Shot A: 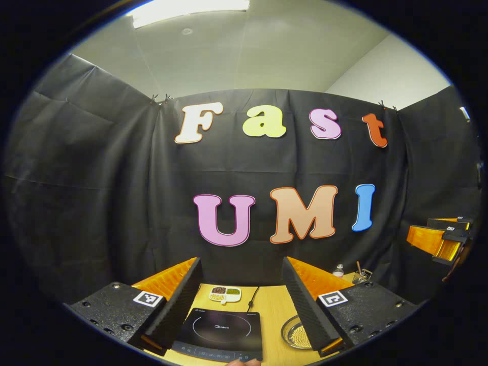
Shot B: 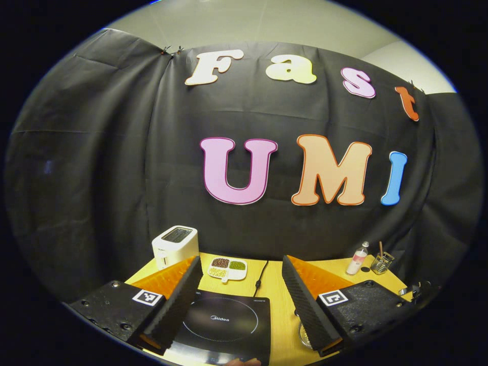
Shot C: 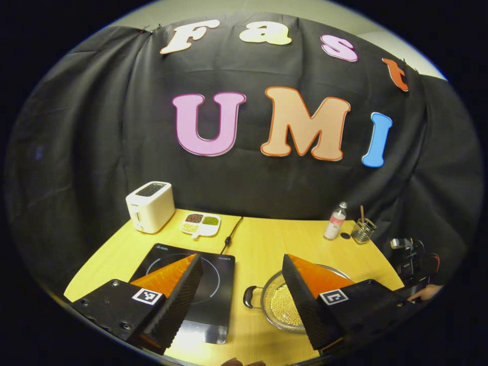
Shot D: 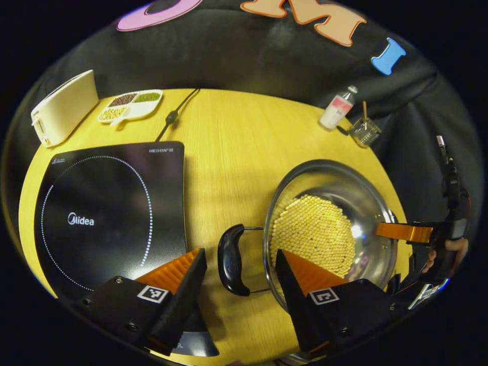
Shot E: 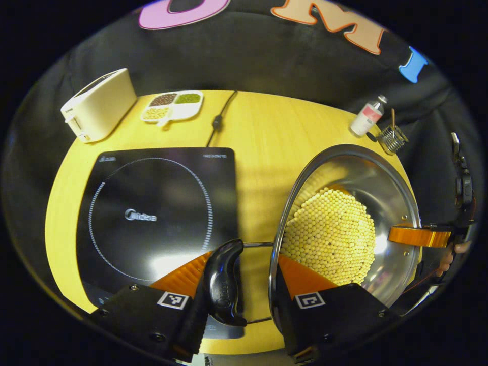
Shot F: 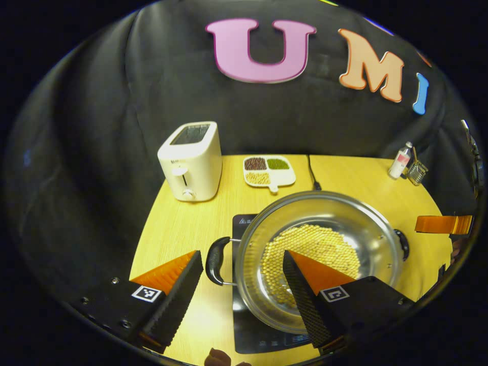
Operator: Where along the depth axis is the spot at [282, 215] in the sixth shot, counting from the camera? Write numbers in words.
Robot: twenty-five centimetres
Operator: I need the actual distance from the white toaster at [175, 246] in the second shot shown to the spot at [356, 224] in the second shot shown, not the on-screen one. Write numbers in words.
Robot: seventy-five centimetres
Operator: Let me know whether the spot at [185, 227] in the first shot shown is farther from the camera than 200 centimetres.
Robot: no
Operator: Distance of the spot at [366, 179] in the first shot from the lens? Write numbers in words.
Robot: sixty-eight centimetres
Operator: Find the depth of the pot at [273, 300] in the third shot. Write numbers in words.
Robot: twenty-eight centimetres
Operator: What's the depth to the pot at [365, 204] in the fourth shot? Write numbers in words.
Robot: twenty-two centimetres
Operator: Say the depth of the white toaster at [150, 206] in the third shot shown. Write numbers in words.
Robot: fifty-one centimetres
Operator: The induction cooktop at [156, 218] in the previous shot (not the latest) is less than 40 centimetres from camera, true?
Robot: yes
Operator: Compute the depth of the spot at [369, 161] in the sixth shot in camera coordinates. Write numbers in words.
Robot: fifty-six centimetres
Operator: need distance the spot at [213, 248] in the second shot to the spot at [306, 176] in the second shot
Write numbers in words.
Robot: fifty-five centimetres
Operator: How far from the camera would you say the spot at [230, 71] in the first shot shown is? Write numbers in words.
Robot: one hundred seventy centimetres
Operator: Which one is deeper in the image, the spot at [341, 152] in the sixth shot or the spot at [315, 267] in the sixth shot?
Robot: the spot at [341, 152] in the sixth shot
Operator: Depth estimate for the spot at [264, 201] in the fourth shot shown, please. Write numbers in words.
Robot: twenty-five centimetres
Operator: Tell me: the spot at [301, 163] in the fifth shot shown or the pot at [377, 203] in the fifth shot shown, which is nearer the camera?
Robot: the pot at [377, 203] in the fifth shot shown
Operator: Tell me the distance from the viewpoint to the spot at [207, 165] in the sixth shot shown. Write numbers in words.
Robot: thirty-five centimetres
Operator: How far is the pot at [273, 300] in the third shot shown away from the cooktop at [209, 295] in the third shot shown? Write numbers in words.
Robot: sixteen centimetres
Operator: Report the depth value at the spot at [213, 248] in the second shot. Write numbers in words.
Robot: sixty-nine centimetres
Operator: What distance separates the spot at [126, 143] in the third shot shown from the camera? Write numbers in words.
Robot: sixty-two centimetres
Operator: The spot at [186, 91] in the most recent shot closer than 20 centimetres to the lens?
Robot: no
